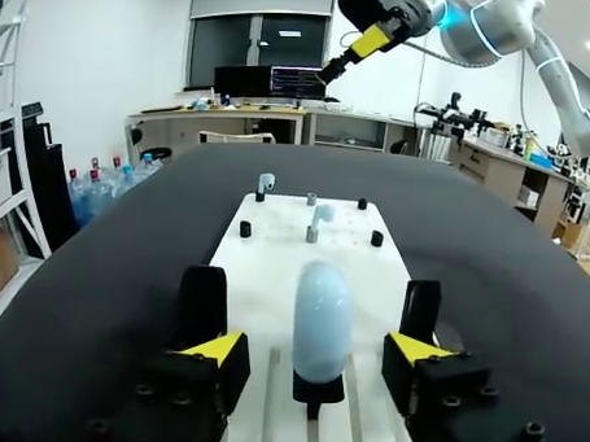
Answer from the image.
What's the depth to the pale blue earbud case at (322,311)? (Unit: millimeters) About 97 mm.
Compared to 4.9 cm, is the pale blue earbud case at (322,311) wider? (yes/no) No.
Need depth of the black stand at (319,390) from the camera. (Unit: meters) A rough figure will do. About 0.10 m.
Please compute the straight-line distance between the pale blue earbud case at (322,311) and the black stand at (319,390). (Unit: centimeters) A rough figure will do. About 3 cm.
